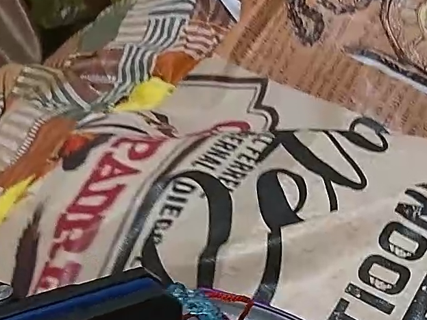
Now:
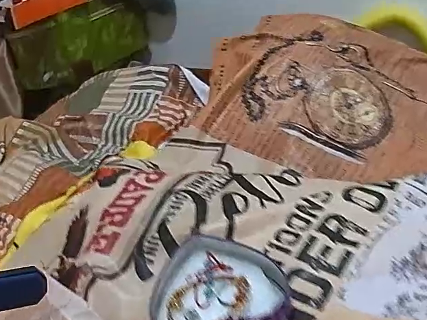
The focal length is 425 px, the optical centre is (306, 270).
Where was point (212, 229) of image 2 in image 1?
[240, 257]
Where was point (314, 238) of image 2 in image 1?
out of view
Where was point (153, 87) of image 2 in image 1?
[178, 10]
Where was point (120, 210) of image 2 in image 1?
[82, 218]
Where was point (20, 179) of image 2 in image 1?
[17, 138]
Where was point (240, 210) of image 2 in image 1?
[293, 208]
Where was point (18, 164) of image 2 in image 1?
[15, 120]
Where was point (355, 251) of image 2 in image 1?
out of view
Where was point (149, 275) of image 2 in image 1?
out of view
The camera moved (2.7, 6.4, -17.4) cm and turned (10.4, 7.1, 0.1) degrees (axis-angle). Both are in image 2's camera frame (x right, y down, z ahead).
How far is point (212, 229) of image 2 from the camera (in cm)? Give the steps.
Same point in image 1: (240, 257)
Lens distortion: small
Without the rotation = (240, 257) rotated by (-10.4, -7.1, -0.1) degrees = (184, 336)
Shift in y = 336 - 229 = 107 px
Pixels from centre = 336 - 270 = 66 px
Depth = (focal length * move down - pixels from centre * move ahead) / shift = (425 * 6.4 - 66 * (-17.4)) / 107 = (2720 - (-1148.4)) / 107 = 3868.4 / 107 = 36.2 cm
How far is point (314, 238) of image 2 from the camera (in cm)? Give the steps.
Same point in image 1: out of view, so can't triangulate
Depth by eye ≈ 35.6 cm
